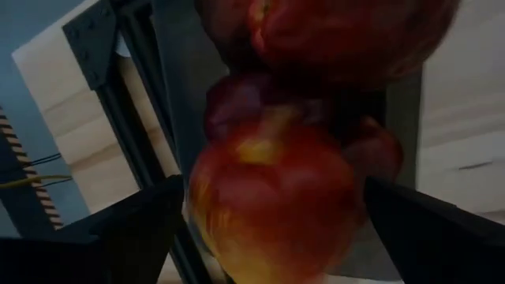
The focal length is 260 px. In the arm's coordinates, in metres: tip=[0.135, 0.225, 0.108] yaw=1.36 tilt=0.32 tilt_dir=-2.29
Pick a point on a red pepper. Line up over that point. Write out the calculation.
Red pepper: pixel (271, 196)
Spot straight below the gripper: (278, 189)
Offset right in the picture ≈ 0.001 m
Offset up in the picture ≈ 0.004 m
Picture right, in the arm's axes = (cos(yaw), sin(yaw)) = (cos(1.36), sin(1.36)) = (0.209, 0.978)
Picture up, in the arm's axes = (-sin(yaw), cos(yaw)) = (-0.978, 0.209)
Move = offset right * picture right + offset up * picture up = 0.001 * (0.209, 0.978) + 0.004 * (-0.978, 0.209) = (-0.004, 0.002) m
New position = tip + move = (0.135, 0.225) + (-0.004, 0.002) = (0.131, 0.227) m
Distance to move = sqrt((-0.004)^2 + 0.002^2) = 0.004 m
Lined up already (within 0.02 m)? 0.004 < 0.02, so yes
